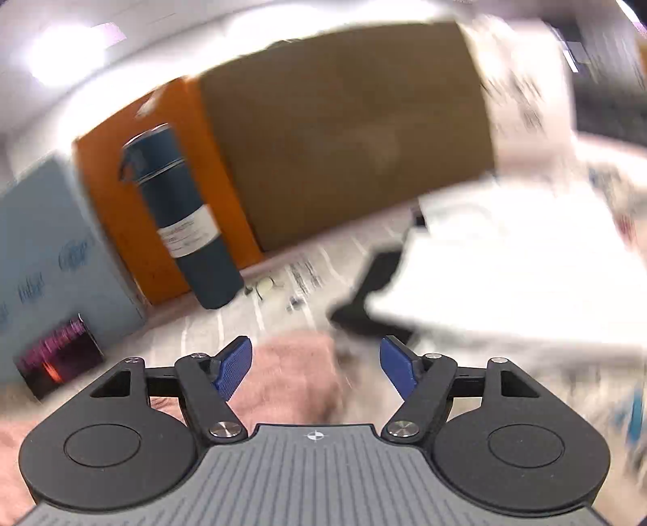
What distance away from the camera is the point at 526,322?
0.156 meters

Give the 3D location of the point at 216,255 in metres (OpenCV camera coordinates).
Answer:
(-0.113, -0.017, 0.338)

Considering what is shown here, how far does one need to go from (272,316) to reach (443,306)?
165mm

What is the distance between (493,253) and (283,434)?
0.813 ft

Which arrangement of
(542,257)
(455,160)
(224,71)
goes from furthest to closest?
(455,160)
(224,71)
(542,257)

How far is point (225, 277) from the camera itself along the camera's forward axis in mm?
349

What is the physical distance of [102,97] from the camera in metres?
2.624

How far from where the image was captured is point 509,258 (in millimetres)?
219

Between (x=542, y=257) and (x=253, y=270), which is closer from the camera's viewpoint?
(x=542, y=257)

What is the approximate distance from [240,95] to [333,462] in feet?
1.285

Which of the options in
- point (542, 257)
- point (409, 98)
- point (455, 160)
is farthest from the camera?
point (455, 160)

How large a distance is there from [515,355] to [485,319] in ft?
0.115

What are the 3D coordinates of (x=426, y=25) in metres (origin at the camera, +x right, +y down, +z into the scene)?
(0.160, -0.350, 0.304)

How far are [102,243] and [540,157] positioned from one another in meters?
0.748

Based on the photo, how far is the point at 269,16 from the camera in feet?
9.305

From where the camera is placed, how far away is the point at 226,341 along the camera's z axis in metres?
0.285

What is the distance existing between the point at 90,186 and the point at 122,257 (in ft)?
0.359

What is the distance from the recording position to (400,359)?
0.102m

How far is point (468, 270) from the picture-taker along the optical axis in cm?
22.8

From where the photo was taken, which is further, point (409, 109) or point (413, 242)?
point (409, 109)

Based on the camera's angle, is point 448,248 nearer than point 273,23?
Yes

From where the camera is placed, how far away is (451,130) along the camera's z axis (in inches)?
15.04

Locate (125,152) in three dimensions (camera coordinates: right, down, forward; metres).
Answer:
(-0.196, -0.121, 0.252)
